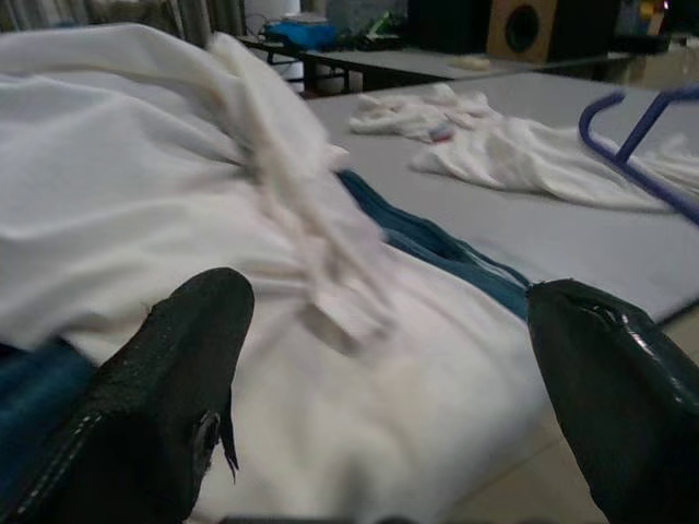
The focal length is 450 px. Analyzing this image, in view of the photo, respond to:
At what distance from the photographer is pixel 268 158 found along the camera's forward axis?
0.233 metres

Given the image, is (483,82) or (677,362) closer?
(677,362)

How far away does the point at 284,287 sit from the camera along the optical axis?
7.29 inches

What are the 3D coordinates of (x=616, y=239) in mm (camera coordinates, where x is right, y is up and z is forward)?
(210, 23, 354)

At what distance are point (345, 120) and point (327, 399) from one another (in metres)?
0.583

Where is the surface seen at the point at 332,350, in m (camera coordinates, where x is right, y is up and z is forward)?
(-0.009, -0.035, 0.189)

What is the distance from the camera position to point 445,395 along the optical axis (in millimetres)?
190

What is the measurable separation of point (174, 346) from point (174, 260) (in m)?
0.105

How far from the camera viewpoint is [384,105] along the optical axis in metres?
0.714

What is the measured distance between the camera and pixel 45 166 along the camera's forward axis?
0.180m

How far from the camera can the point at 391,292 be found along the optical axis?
0.217 meters

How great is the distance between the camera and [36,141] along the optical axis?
0.186 metres

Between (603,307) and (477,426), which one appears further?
(477,426)

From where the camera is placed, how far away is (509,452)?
191 mm

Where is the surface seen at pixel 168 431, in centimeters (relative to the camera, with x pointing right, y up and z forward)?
(-2.6, -2.3, 6.3)

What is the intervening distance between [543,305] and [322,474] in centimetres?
10.9

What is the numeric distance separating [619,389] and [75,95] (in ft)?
0.791

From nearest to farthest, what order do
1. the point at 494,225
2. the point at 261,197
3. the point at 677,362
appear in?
the point at 677,362 → the point at 261,197 → the point at 494,225

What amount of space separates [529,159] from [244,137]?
298mm

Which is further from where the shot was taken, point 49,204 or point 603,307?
point 49,204

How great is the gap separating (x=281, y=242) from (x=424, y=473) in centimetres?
11.0

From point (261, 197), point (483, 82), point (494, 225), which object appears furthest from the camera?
point (483, 82)

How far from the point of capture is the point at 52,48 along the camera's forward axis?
22.1 cm
